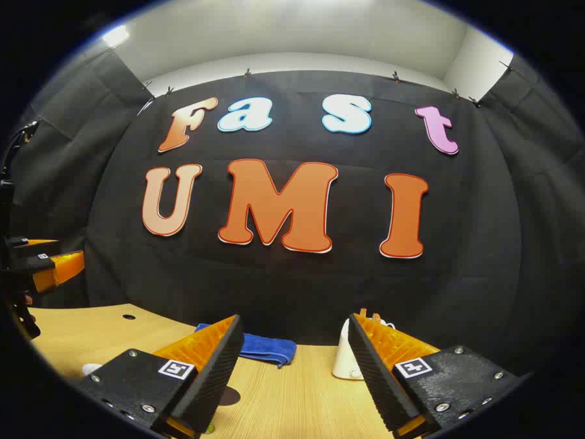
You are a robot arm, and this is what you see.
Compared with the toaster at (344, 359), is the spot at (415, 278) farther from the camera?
yes
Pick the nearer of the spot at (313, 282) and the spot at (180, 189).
the spot at (313, 282)
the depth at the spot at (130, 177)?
67.8 cm
